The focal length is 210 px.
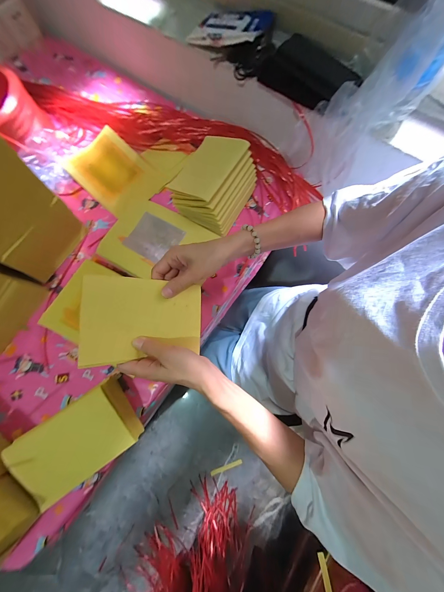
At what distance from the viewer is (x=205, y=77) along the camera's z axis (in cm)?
54.1

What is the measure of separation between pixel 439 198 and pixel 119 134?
71.4cm

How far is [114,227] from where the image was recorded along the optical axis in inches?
19.12

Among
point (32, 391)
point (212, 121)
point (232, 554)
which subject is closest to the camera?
point (32, 391)

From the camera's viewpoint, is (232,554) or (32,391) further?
(232,554)

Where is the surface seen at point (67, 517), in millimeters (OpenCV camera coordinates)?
(-271, 388, 376)

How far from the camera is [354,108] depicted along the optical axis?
37.7 centimetres

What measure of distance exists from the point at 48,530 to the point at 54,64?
1.196 m

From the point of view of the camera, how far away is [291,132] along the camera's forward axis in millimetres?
518

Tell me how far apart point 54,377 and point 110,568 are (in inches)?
44.73

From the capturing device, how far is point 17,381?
42.8 centimetres

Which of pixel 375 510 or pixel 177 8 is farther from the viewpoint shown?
pixel 177 8

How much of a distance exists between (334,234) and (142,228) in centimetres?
37.8

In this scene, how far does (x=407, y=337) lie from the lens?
0.176 metres

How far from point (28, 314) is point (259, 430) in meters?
0.519

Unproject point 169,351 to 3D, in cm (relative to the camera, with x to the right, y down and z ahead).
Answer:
(-6.8, 7.2, 27.5)

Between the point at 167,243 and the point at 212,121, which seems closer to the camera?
the point at 167,243

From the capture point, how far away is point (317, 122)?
1.388 ft

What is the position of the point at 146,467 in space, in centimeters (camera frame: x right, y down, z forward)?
(-36.1, 81.7, 101.9)

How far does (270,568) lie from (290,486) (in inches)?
43.97

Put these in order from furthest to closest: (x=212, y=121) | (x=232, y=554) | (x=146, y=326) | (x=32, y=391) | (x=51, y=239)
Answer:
(x=232, y=554) > (x=212, y=121) > (x=51, y=239) > (x=32, y=391) > (x=146, y=326)

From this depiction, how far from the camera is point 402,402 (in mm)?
174

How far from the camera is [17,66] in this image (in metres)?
0.661
